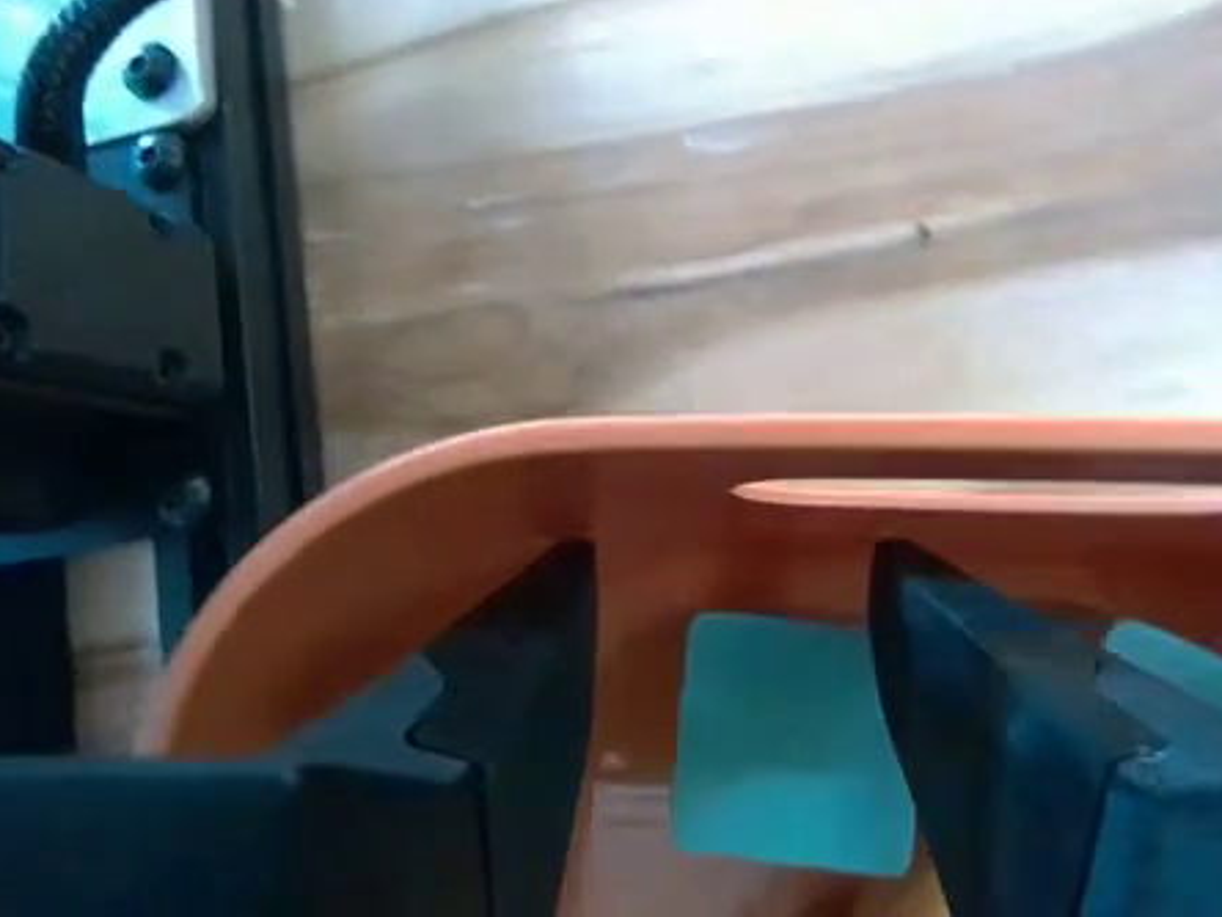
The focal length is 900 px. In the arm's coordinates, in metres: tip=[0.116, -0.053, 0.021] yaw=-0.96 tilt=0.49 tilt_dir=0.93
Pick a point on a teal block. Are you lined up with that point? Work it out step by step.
Teal block: pixel (788, 742)
Where the gripper would land: (753, 576)
Gap right in the picture ≈ 0.005 m
Gap up in the picture ≈ -0.021 m
Picture right, in the arm's axes = (cos(yaw), sin(yaw)) = (cos(-0.96), sin(-0.96)) = (0.574, -0.819)
Picture up, in the arm's axes = (-sin(yaw), cos(yaw)) = (0.819, 0.574)
Move = gap right * picture right + gap up * picture up = 0.005 * (0.574, -0.819) + (-0.021) * (0.819, 0.574) = (-0.014, -0.016) m
Target = tip + move = (0.116, -0.053) + (-0.014, -0.016) = (0.102, -0.069) m
Distance to move = sqrt((-0.014)^2 + (-0.016)^2) = 0.021 m
Lined up (within 0.02 m)? 0.021 >= 0.02, so no
